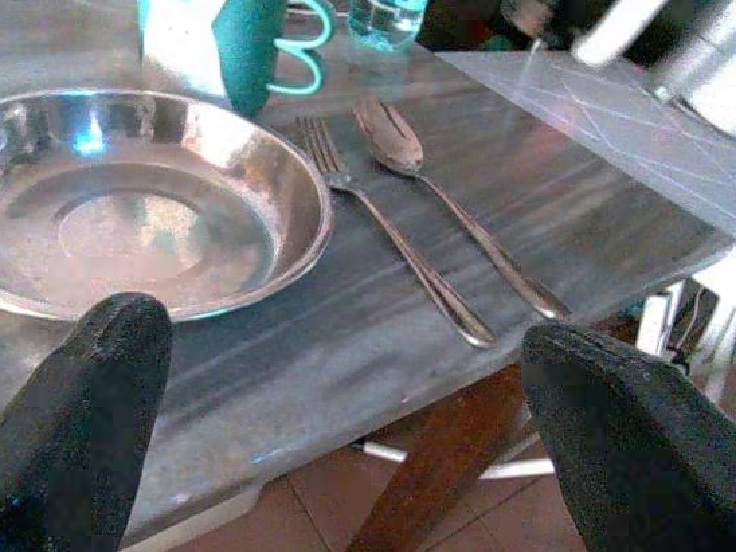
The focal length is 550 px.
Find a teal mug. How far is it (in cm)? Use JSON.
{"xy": [212, 40], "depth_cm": 26.4}
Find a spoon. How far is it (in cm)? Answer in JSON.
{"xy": [396, 148], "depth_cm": 32.3}
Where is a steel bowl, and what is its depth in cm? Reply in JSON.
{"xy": [47, 202], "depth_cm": 22.3}
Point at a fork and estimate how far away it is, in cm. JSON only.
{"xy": [323, 151], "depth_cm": 30.3}
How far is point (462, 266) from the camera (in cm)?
25.8
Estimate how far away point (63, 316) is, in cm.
15.8
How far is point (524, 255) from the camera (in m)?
0.276
